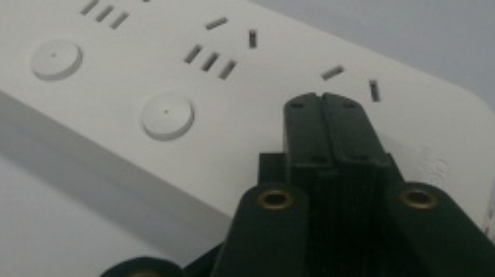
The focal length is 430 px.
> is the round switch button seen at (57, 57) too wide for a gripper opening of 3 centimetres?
Nope
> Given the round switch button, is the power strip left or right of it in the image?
Right
